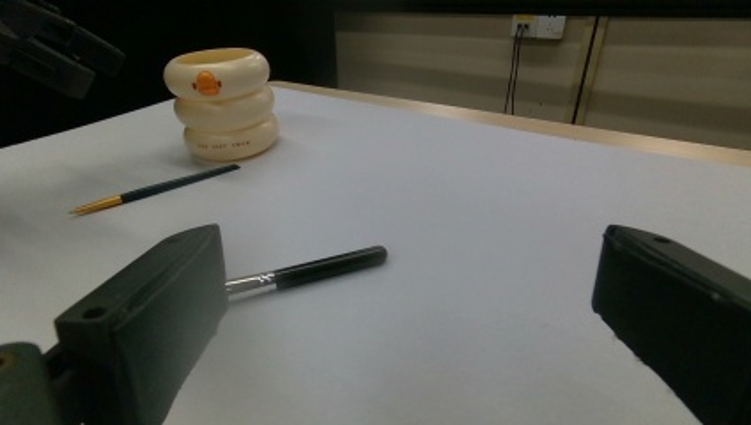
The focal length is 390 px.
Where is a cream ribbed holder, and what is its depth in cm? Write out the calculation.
Pixel: (216, 77)
Edges: (176, 112), (274, 96)
Apparent span = sqrt((274 - 176)^2 + (112 - 96)^2) = 99 px
Real span: about 9.7 cm
Depth = focal length * real span / apparent span = 390 * 9.7 / 99 = 38.2 cm
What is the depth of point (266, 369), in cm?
19.2
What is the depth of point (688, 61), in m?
1.147
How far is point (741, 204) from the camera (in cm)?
28.8
